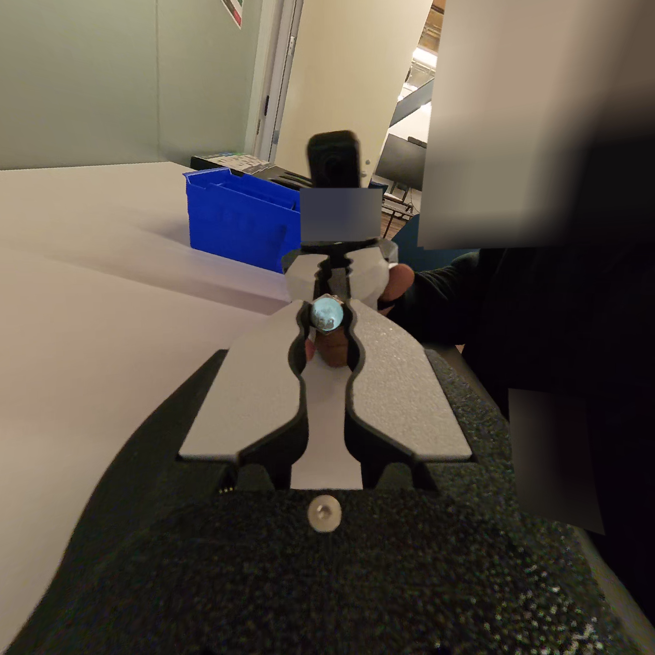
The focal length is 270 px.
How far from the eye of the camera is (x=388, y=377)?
0.086 metres

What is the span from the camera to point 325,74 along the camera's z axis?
2263 millimetres

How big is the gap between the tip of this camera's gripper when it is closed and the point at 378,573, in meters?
0.112

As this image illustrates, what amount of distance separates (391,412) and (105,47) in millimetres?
934

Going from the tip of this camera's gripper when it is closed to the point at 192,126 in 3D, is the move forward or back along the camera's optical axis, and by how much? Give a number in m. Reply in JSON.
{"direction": "forward", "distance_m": 0.882}

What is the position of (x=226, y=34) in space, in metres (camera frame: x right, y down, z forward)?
(-0.411, -1.192, 1.117)

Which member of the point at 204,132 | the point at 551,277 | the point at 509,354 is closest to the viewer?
the point at 551,277

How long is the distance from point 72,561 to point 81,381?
0.189m

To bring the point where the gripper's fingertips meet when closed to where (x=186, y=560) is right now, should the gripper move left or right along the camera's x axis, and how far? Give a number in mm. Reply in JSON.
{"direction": "left", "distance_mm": 22}

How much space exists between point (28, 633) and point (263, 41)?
2216 millimetres

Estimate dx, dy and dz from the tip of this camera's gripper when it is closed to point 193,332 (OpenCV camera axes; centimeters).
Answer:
(-12.9, 1.4, 12.3)

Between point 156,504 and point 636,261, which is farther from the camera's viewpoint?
point 636,261

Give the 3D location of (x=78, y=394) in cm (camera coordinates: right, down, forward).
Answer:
(-16.4, 4.4, 18.0)

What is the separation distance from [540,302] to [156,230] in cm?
53.4

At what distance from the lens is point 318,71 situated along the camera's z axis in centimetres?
225.4

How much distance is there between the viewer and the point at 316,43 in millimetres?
2171

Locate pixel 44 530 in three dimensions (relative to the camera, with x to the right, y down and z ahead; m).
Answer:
(-0.128, 0.092, 0.124)

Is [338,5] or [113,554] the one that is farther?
[338,5]

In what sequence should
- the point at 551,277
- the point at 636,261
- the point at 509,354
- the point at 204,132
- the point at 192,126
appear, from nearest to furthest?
1. the point at 636,261
2. the point at 551,277
3. the point at 509,354
4. the point at 192,126
5. the point at 204,132

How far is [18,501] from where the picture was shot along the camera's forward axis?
130 millimetres

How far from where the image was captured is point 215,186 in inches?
14.36

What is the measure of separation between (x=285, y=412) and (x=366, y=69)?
3.044 metres

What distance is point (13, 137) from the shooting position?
0.453 m

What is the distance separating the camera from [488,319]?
358 mm

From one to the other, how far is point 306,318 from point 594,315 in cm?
26.0

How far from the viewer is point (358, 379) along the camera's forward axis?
8.5 centimetres

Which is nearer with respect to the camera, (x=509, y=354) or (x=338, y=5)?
(x=509, y=354)
